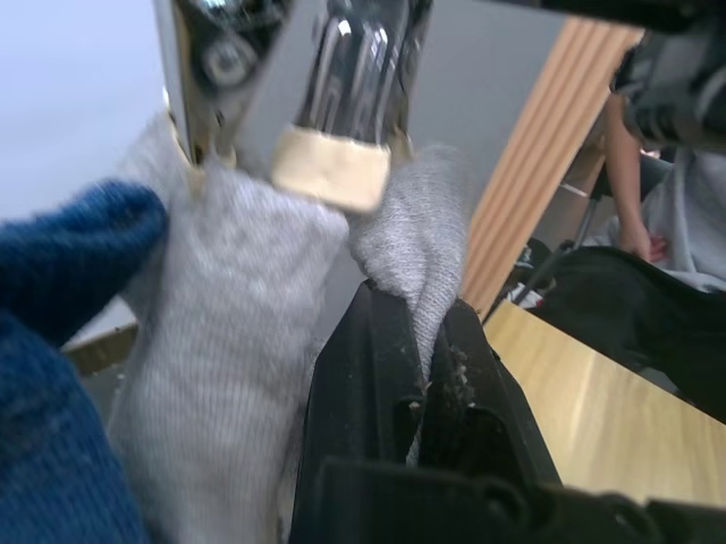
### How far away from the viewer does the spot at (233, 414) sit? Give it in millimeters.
It's roughly 74 mm from the lens.

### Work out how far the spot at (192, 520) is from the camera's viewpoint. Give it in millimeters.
It's 76 mm away.

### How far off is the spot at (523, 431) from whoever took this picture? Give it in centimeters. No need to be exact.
6 cm from the camera.

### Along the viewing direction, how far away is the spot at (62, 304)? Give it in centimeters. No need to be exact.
About 7 cm from the camera.

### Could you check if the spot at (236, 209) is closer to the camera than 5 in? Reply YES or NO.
YES

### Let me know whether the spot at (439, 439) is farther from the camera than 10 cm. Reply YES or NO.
NO

